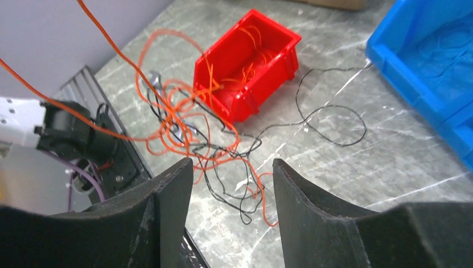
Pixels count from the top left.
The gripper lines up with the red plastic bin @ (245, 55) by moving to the right.
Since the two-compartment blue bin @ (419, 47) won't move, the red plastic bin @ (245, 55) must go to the right in the image to meet it.
